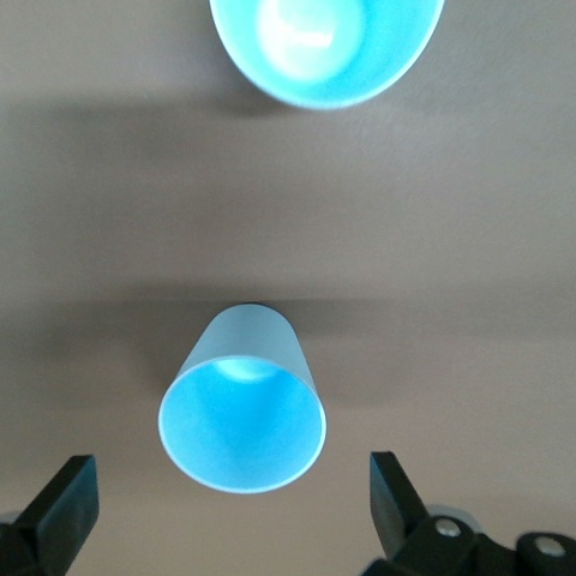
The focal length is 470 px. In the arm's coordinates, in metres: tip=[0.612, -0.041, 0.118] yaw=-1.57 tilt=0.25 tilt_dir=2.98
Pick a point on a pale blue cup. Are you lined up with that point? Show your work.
Pale blue cup: at (319, 54)
Where the gripper would land: (253, 319)
Gap right in the picture ≈ 0.035 m
Gap up in the picture ≈ 0.141 m
Picture right, in the arm's axes = (cos(yaw), sin(yaw)) = (cos(-1.57), sin(-1.57)) = (0.001, -1.000)
Picture up, in the arm's axes = (-sin(yaw), cos(yaw)) = (1.000, 0.001)
Move = gap right × picture right + gap up × picture up = 0.035 × (0.001, -1.000) + 0.141 × (1.000, 0.001) = (0.141, -0.035) m
New position = tip + move = (0.612, -0.041) + (0.141, -0.035) = (0.753, -0.076) m
Distance to move = √(0.141² + (-0.035)²) = 0.145 m
Lined up (within 0.02 m)? 0.145 ≥ 0.02, so no
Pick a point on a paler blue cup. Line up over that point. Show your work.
Paler blue cup: at (243, 420)
Where the gripper would land: (253, 319)
Gap right in the picture ≈ -0.006 m
Gap up in the picture ≈ -0.056 m
Picture right, in the arm's axes = (cos(yaw), sin(yaw)) = (cos(-1.57), sin(-1.57)) = (0.001, -1.000)
Picture up, in the arm's axes = (-sin(yaw), cos(yaw)) = (1.000, 0.001)
Move = gap right × picture right + gap up × picture up = -0.006 × (0.001, -1.000) + (-0.056) × (1.000, 0.001) = (-0.056, 0.006) m
New position = tip + move = (0.612, -0.041) + (-0.056, 0.006) = (0.556, -0.035) m
Distance to move = √((-0.056)² + 0.006²) = 0.056 m
Lined up already (within 0.02 m)? 0.056 ≥ 0.02, so no
